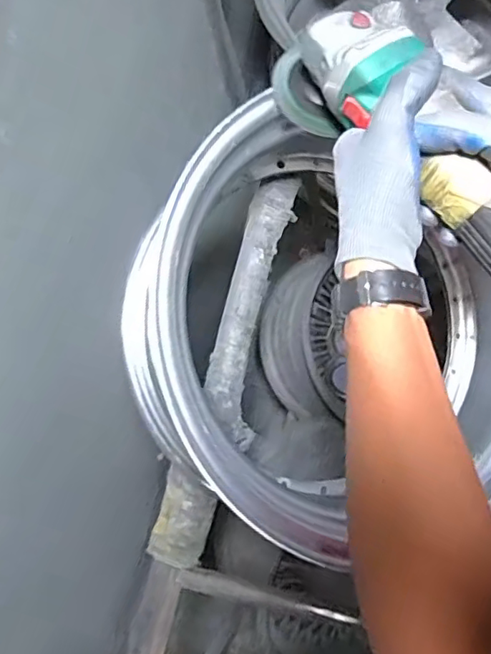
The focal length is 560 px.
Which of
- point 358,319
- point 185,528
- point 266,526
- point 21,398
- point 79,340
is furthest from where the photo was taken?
point 79,340

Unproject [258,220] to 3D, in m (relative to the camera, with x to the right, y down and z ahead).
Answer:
(0.016, -0.124, 0.631)

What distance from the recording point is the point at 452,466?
0.295 m

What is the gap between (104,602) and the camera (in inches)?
39.39

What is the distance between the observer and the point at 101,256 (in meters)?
0.817

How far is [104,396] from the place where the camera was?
822 millimetres

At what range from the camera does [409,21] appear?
76.0cm

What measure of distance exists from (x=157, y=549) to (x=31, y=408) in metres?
0.258

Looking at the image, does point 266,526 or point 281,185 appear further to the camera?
point 281,185

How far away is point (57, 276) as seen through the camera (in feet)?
2.511

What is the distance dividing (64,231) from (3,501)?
314mm

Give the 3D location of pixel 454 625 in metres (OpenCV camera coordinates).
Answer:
(0.093, 0.128, 0.256)

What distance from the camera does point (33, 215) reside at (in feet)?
2.219

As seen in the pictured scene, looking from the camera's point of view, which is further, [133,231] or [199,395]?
[133,231]

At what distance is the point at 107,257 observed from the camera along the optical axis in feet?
2.698

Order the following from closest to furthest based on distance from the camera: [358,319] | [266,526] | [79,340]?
[358,319]
[266,526]
[79,340]

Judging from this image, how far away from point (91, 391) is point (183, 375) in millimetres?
409

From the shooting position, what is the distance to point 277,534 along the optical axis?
42.2 centimetres

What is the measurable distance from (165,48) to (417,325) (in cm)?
61.3

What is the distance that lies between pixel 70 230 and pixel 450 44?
0.607m

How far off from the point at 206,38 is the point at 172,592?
0.726 m

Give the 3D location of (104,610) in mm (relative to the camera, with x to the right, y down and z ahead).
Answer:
(-208, 430, 1002)

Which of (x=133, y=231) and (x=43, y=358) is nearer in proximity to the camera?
(x=43, y=358)
